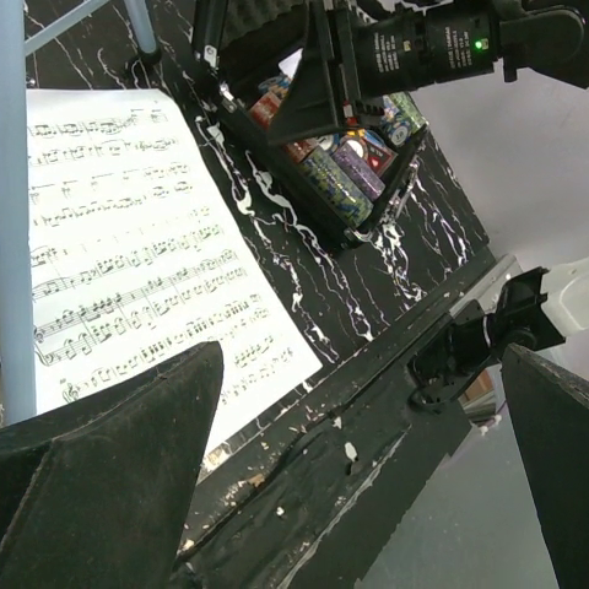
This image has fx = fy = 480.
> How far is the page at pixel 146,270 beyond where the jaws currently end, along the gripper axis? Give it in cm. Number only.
16.7
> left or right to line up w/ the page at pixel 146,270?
left
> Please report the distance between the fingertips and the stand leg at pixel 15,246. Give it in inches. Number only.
6.0
